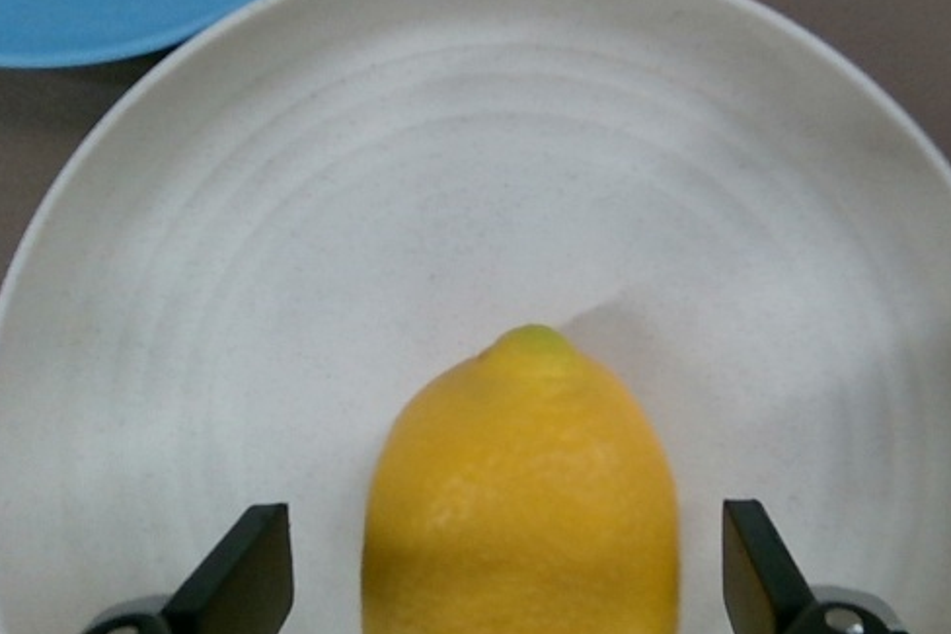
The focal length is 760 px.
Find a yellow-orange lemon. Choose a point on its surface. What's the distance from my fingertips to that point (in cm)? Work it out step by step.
Where the fingertips would meet: at (506, 515), depth ~ 16.4 cm
Yellow-orange lemon: at (523, 521), depth ~ 12.6 cm
Ahead = object depth - fingertip depth = 12.6 - 16.4 = -3.8 cm
Right of the fingertips ~ 0.5 cm
Down from the fingertips ~ -1.3 cm
Distance = sqrt(ahead**2 + right**2 + down**2) = sqrt((-3.8)**2 + 0.5**2 + (-1.3)**2) = 4.0 cm
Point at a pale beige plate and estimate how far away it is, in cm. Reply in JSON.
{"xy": [805, 258], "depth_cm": 16.8}
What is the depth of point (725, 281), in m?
0.173
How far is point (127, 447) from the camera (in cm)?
17.0
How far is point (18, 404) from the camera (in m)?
0.156
